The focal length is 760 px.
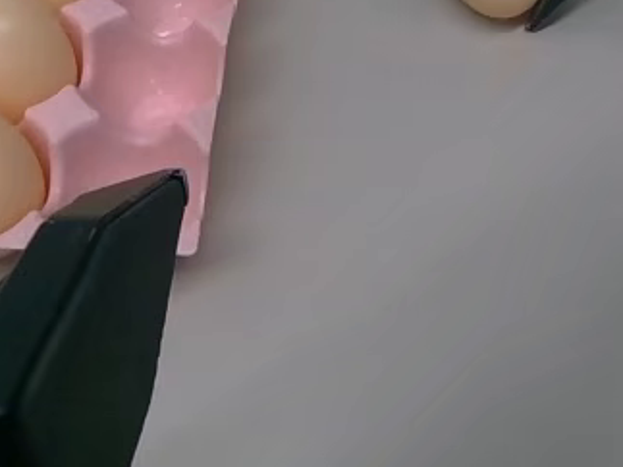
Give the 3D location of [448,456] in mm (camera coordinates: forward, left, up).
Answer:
(208, -37, -59)

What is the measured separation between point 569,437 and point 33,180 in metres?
0.168

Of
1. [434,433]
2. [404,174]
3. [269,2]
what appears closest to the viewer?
[434,433]

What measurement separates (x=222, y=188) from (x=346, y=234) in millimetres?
45

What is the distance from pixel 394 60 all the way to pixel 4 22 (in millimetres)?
140

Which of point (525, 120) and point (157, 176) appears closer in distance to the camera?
point (157, 176)

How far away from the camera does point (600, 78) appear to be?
291 millimetres

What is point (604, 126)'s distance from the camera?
0.276 m

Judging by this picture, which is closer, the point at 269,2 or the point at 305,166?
the point at 305,166

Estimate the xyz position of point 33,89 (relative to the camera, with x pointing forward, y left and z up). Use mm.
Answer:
(239, 86, 45)

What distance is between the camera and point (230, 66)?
29.4 cm

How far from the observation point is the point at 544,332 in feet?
0.749

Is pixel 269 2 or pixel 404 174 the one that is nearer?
pixel 404 174

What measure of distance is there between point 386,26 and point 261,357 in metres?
0.154

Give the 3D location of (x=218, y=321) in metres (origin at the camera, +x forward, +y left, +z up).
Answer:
(0.231, 0.027, -0.026)

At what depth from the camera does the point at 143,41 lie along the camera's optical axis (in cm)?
26.4

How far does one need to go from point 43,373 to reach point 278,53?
247 mm

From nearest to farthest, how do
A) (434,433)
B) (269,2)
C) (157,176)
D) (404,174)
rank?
(157,176) → (434,433) → (404,174) → (269,2)

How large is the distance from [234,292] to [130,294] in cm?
15.3

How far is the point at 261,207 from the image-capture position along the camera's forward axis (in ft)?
0.835

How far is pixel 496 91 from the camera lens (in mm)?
286

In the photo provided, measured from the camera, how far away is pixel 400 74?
0.291 metres

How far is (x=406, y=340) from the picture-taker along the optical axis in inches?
8.92
